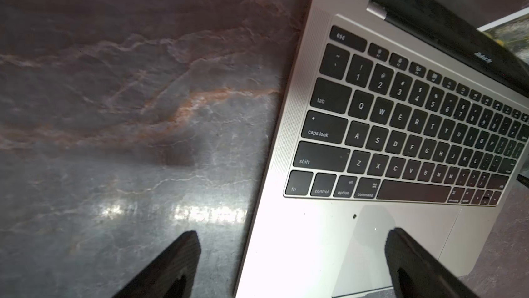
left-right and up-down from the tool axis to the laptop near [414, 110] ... Right 3.6 in, then up 0.9 in
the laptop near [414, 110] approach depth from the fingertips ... 3.3 in
